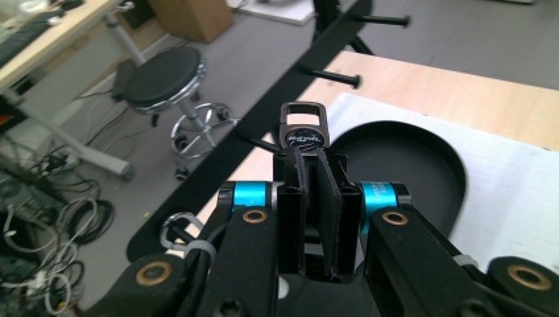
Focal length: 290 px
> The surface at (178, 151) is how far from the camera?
approx. 123.8 cm
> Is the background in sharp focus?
No, the background looks somewhat soft and blurry.
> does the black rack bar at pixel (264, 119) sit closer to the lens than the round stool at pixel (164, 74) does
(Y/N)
Y
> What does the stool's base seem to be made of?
It seems to be made of shiny, chrome-like metal.
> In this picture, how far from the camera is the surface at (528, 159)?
approx. 30.8 cm
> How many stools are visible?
One stool
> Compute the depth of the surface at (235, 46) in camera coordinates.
approx. 182.5 cm
